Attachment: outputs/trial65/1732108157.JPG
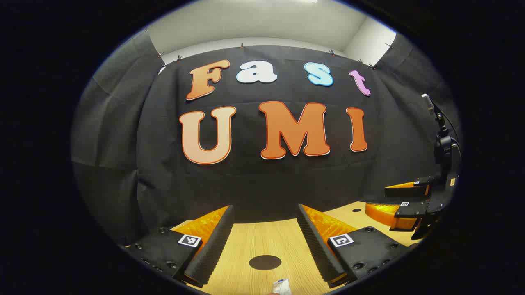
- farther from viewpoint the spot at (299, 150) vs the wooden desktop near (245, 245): the spot at (299, 150)
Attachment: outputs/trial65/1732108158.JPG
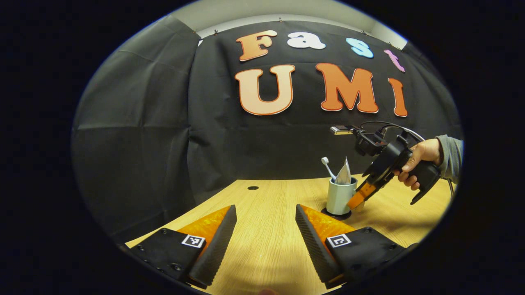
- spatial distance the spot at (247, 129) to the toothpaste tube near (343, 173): 0.524 meters
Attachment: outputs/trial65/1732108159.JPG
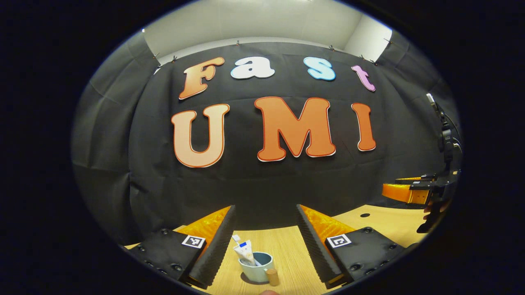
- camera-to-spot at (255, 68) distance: 0.582 meters
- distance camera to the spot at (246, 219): 0.525 meters
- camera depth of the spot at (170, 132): 0.553 meters
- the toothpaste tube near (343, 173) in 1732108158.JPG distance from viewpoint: 0.298 meters
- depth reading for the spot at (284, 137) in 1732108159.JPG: 0.543 meters
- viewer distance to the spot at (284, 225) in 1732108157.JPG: 0.491 meters
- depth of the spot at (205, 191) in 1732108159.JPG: 0.528 meters
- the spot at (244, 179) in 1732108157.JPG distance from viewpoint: 0.575 meters
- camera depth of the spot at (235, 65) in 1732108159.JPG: 0.585 meters
